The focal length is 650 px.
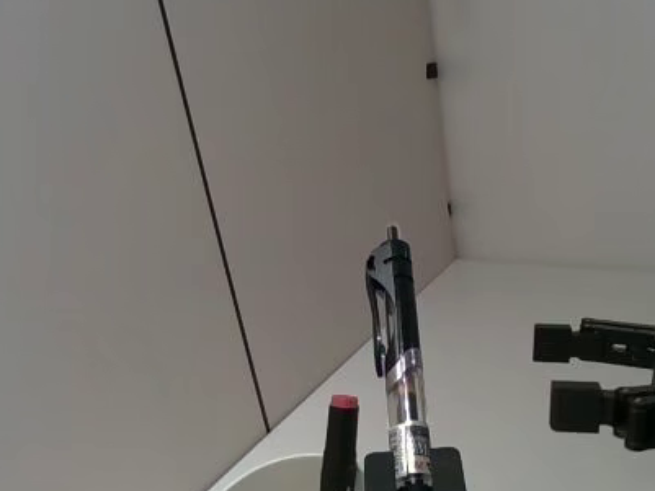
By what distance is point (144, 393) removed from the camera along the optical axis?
45.9 cm

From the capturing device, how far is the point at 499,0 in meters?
0.717

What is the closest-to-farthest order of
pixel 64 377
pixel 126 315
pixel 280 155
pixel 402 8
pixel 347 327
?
pixel 64 377
pixel 126 315
pixel 280 155
pixel 347 327
pixel 402 8

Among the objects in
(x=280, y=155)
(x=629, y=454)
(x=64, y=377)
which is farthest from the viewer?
(x=280, y=155)

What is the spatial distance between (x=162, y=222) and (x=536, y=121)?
1.562 ft

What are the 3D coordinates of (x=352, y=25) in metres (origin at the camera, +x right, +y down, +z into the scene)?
(0.025, -0.217, 0.638)

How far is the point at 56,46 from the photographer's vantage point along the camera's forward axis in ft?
1.290

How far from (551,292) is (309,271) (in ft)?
1.014

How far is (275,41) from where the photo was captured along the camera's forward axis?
0.550 metres

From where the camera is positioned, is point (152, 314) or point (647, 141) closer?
point (152, 314)

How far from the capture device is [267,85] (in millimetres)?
544

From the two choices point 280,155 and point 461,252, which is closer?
point 280,155

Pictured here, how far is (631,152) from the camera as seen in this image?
0.699 metres

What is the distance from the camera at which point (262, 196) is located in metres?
0.549

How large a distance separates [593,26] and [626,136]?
126 millimetres

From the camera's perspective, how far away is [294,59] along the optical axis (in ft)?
1.875

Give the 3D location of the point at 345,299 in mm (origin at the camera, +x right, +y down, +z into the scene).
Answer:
(20, 56, 663)

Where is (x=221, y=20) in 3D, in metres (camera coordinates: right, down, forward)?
(-0.079, -0.170, 0.498)

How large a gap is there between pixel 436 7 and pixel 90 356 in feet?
1.850

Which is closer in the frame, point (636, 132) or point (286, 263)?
point (286, 263)

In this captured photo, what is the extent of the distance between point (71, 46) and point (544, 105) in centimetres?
52.6

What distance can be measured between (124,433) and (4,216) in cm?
16.7

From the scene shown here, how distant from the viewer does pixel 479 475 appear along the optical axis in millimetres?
480
